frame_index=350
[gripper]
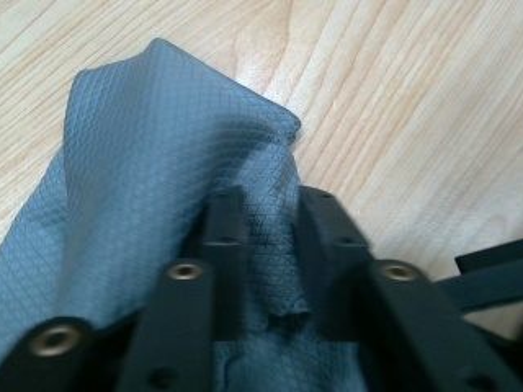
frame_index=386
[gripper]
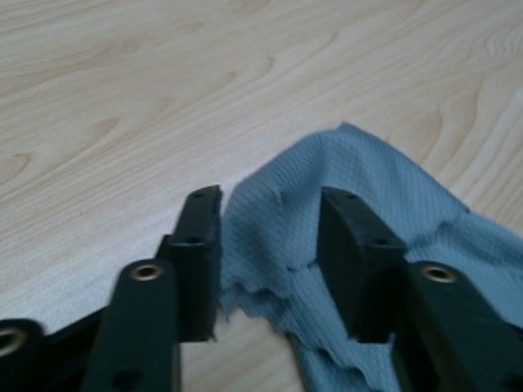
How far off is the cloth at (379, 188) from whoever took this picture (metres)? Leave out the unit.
0.183

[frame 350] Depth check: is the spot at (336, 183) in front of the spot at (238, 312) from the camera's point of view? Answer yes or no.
No

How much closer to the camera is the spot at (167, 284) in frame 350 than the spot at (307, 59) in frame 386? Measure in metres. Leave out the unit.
0.194

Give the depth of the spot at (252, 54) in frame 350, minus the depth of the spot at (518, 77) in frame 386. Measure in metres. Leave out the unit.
-0.120

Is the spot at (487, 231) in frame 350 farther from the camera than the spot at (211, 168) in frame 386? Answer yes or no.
No

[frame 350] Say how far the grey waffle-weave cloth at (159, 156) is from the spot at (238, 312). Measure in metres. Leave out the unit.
0.039

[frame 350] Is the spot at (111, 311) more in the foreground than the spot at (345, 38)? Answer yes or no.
Yes

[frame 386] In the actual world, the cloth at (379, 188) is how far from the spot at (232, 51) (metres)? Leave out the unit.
0.143

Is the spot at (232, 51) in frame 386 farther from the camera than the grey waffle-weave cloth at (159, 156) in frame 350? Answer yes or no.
Yes

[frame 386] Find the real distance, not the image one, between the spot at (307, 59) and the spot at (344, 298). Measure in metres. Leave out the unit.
0.211

